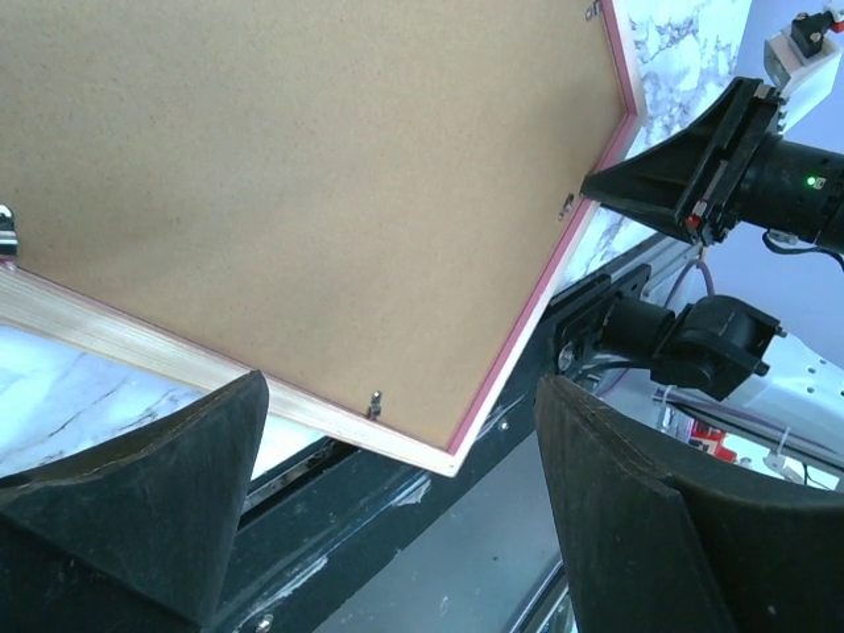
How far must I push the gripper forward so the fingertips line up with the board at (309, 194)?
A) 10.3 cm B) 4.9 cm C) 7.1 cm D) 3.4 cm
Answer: A
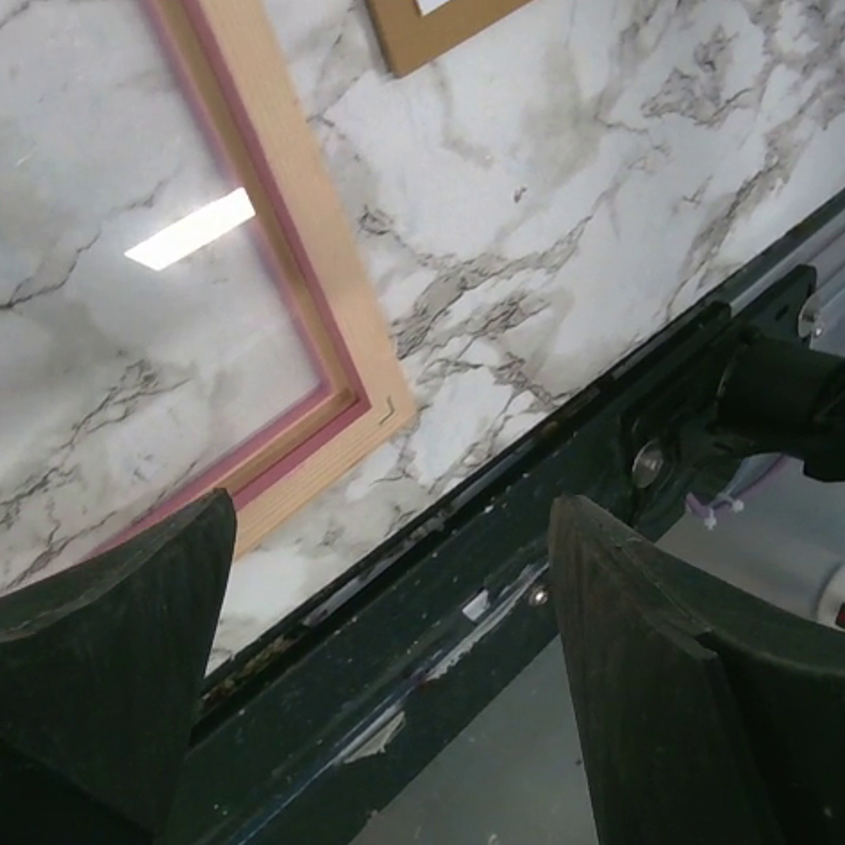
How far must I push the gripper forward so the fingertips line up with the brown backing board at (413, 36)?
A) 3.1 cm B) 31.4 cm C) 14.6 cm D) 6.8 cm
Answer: C
